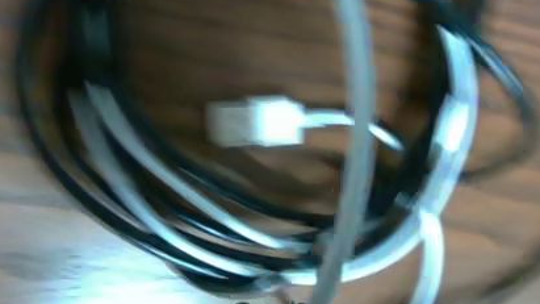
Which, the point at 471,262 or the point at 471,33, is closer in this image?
the point at 471,33

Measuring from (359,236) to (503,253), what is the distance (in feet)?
0.259

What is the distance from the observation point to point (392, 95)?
0.488 ft

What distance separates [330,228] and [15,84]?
103mm

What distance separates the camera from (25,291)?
12.2cm

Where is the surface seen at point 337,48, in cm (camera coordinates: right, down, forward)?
(2.2, -3.3, 14.0)

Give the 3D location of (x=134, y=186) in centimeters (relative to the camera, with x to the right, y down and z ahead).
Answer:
(-3.9, 1.0, 12.2)

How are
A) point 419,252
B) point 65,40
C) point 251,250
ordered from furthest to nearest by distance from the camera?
1. point 419,252
2. point 251,250
3. point 65,40

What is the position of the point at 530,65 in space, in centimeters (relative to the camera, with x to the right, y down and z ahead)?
(10.2, -3.4, 16.7)

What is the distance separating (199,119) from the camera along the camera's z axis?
0.130 meters

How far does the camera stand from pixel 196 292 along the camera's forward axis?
0.139 metres

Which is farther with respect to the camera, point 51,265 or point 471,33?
point 471,33

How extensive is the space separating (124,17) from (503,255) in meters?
0.175

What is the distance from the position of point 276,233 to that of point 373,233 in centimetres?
3.4

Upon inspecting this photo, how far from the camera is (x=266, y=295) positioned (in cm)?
14.2

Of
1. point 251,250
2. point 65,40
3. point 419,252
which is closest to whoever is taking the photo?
point 65,40

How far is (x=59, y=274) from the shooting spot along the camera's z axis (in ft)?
0.408

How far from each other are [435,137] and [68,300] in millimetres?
128

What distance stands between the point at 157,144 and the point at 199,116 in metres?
0.015

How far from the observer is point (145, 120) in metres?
0.123

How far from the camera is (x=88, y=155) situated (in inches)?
4.74

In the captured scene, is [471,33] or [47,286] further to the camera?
[471,33]

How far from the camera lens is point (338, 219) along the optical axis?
0.469ft
